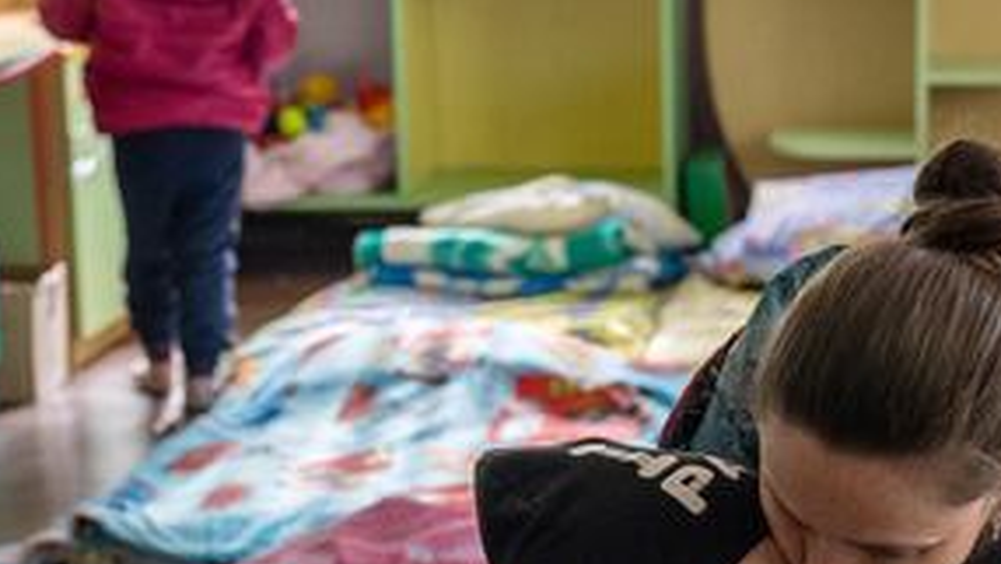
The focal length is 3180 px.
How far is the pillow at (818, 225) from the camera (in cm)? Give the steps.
Opposite edges: (702, 269), (916, 166)
True size ≈ 44.3 cm
Apparent size = √((916 - 702)² + (269 - 166)²) = 237 px
Depth = focal length × true size / apparent size = 3180 × 44.3 / 237 = 594.4 cm
